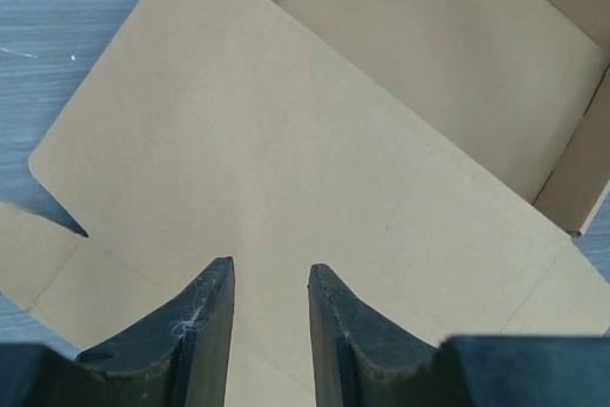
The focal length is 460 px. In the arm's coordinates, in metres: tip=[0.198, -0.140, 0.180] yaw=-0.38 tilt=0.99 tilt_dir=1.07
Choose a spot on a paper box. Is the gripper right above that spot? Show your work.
Paper box: pixel (253, 133)
Spot straight below the gripper: (222, 261)
Error right in the image: about 0.012 m
Error up in the image: about 0.077 m
Image right, in the arm's axes = (cos(yaw), sin(yaw)) = (cos(-0.38), sin(-0.38)) = (0.929, -0.371)
Image up, in the arm's axes = (-sin(yaw), cos(yaw)) = (0.371, 0.929)
Move = error right * image right + error up * image up = 0.012 * (0.929, -0.371) + 0.077 * (0.371, 0.929) = (0.040, 0.067) m
New position = tip + move = (0.198, -0.140) + (0.040, 0.067) = (0.238, -0.073) m
Distance to move = sqrt(0.040^2 + 0.067^2) = 0.078 m
Lined up (within 0.02 m)? 0.078 >= 0.02, so no
